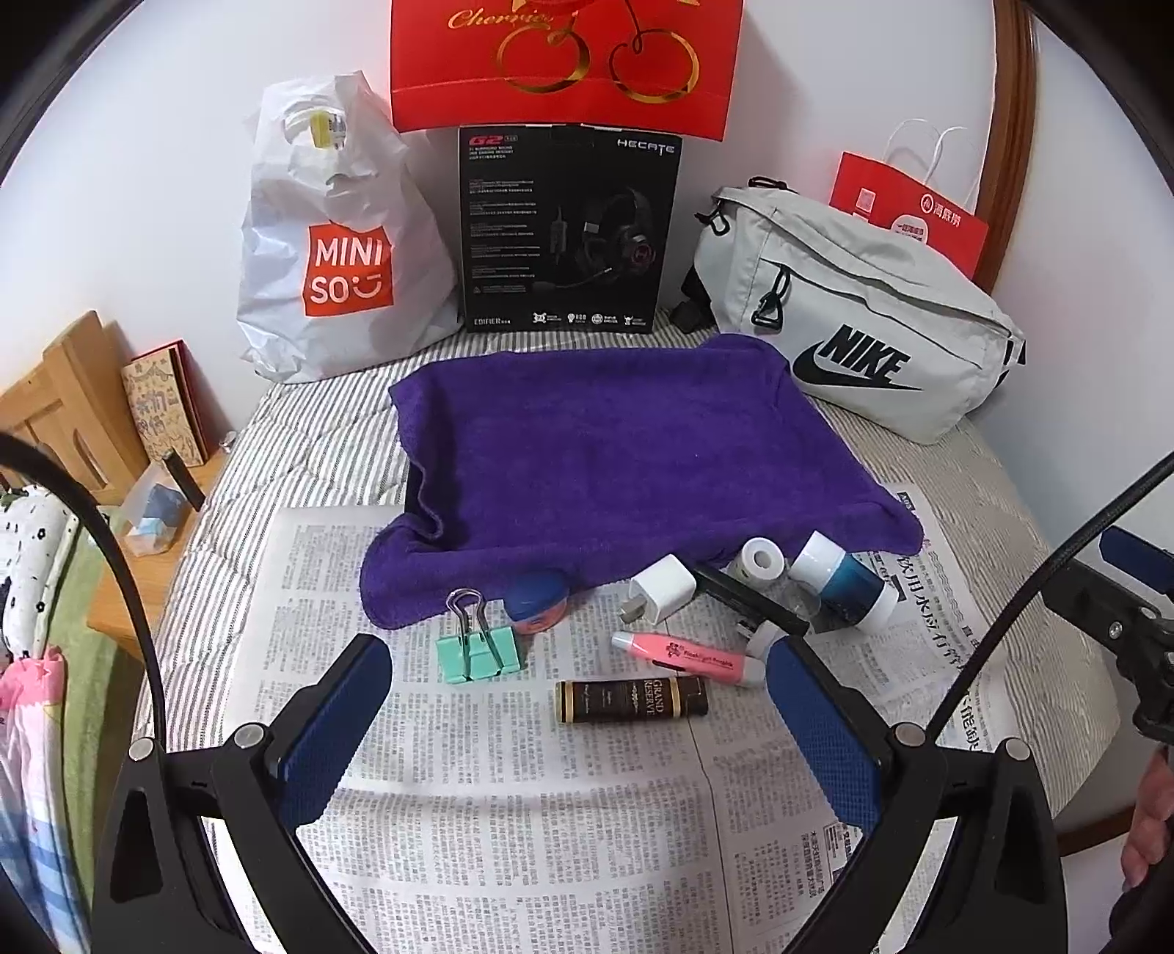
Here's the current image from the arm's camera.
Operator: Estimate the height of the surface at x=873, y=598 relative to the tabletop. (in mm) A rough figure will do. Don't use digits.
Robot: Twenty-nine millimetres
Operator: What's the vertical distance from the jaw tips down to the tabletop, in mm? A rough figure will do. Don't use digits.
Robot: One hundred twelve millimetres
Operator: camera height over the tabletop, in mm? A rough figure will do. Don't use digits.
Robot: Two hundred thirty-three millimetres
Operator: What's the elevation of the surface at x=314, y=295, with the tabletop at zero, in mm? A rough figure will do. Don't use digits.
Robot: One hundred seven millimetres
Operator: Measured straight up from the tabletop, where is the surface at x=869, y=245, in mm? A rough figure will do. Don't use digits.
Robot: One hundred seventy-eight millimetres
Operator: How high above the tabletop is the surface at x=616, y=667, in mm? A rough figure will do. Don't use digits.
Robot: Zero millimetres
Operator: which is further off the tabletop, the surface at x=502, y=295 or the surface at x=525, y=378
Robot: The surface at x=502, y=295
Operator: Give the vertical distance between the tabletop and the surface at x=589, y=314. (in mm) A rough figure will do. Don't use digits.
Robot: Twenty-eight millimetres
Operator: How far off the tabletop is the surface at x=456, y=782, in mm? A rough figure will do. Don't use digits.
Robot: Zero millimetres
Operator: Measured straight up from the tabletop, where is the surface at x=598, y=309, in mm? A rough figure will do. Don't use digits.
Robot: Thirty-three millimetres
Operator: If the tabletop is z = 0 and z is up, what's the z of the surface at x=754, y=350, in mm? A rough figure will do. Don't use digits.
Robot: Forty-three millimetres
